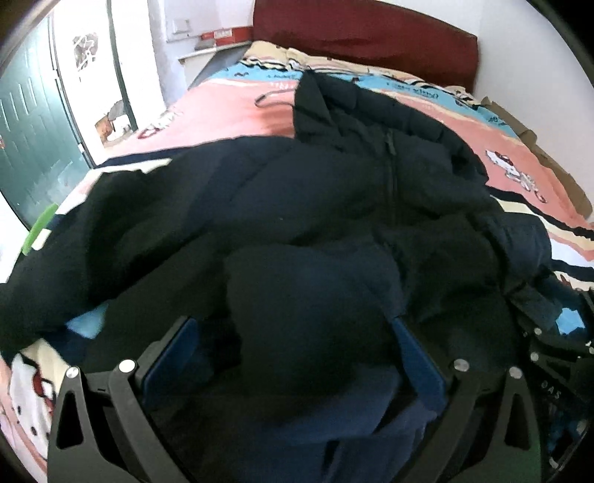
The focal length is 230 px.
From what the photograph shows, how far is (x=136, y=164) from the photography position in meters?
0.32

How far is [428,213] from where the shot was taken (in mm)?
216

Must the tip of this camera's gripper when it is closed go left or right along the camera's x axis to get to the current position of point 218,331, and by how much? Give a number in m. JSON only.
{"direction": "left", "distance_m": 0.047}

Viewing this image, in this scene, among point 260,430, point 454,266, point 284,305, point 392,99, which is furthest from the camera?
point 392,99

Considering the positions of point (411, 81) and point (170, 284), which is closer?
point (170, 284)

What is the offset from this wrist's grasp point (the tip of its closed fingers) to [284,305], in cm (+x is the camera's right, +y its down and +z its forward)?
(-0.5, -0.8, -2.1)

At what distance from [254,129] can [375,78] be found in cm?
81.6

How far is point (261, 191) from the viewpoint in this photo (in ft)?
0.67

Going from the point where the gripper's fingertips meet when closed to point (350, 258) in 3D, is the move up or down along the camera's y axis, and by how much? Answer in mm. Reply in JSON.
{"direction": "up", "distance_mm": 30}

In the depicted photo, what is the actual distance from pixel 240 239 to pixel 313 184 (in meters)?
0.09

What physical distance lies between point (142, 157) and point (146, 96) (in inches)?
35.40

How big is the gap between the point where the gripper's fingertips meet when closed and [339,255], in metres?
0.04

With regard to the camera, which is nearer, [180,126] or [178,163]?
[178,163]

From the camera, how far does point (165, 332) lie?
12.7 centimetres

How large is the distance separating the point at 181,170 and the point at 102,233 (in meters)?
0.11

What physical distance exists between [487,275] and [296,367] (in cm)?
15.2

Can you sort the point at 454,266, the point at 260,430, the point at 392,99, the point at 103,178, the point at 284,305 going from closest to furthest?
the point at 260,430
the point at 284,305
the point at 454,266
the point at 103,178
the point at 392,99

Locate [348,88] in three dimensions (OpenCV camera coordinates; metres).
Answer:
(0.082, -0.247, 0.278)

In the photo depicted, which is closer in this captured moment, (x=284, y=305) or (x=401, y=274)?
(x=284, y=305)

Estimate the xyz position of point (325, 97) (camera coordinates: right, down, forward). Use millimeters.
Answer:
(46, -224, 276)

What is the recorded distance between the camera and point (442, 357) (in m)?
0.07

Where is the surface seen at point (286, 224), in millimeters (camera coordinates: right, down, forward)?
(-6, -22, 190)

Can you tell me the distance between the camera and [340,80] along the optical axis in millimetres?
273

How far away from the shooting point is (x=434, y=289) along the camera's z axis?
0.416ft

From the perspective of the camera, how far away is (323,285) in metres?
0.12

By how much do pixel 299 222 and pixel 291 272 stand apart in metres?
0.08

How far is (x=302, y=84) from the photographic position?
0.26m
